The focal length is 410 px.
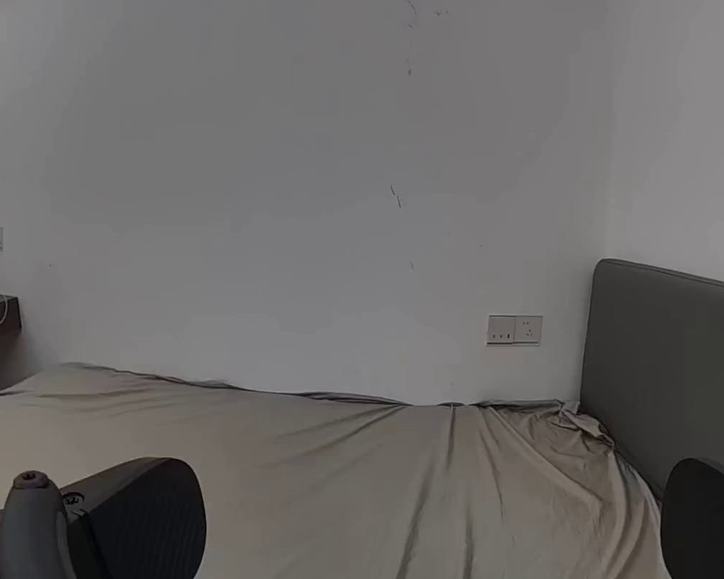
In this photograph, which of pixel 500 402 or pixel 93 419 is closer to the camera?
pixel 93 419

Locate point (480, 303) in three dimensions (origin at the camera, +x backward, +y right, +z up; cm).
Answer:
(-122.8, 36.4, -4.6)

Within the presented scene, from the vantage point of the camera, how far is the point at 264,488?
838 millimetres

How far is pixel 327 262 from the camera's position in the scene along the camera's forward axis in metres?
1.254

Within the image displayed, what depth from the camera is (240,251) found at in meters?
1.274

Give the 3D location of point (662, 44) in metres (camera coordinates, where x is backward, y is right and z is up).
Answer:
(-0.743, 0.766, 0.655)

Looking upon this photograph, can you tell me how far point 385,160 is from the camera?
1.181m

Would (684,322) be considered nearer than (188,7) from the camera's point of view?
Yes

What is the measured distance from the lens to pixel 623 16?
912 millimetres

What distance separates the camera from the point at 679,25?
25.71 inches

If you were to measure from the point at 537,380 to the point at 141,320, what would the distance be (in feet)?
4.555

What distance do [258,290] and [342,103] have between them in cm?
63.5

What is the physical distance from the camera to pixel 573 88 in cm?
107.2

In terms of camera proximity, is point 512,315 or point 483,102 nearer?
point 483,102

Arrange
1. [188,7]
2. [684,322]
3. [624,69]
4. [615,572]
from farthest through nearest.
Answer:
[188,7] > [624,69] > [684,322] > [615,572]

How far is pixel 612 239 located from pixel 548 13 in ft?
2.571

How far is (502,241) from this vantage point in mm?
1187

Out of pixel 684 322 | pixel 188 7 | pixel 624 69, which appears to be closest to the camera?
pixel 684 322

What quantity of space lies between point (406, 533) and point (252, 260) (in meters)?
0.903

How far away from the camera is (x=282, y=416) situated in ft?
3.871

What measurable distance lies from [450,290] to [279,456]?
2.257 feet

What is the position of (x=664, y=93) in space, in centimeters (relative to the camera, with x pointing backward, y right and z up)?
(-77.2, 76.1, 51.0)

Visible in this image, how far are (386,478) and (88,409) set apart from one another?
3.051 feet
